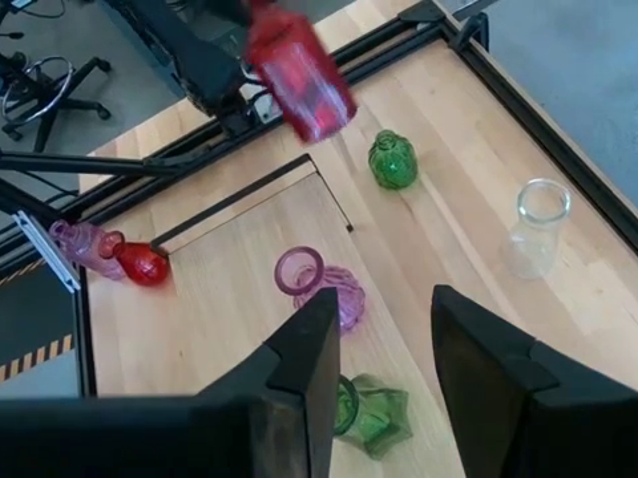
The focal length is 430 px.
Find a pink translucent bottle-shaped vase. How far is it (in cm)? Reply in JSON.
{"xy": [77, 238], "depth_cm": 61.9}
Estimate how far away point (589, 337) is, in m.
0.464
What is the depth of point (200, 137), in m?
0.761
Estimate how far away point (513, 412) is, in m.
0.063
